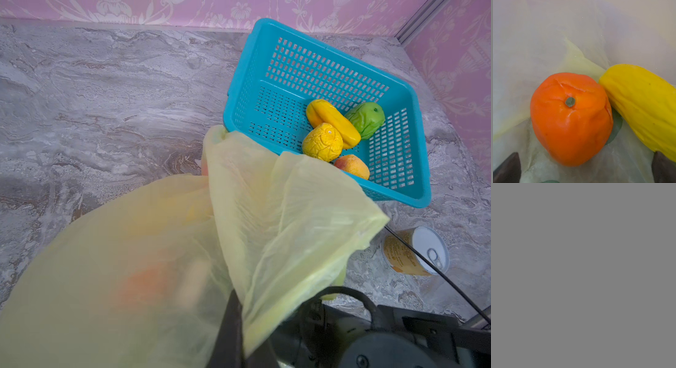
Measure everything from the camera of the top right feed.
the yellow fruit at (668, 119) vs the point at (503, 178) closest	point at (503, 178)
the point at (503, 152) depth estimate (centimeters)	17.2
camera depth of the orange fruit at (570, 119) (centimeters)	12.5
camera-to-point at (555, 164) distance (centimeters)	16.4
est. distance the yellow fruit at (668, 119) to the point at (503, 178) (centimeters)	11.7
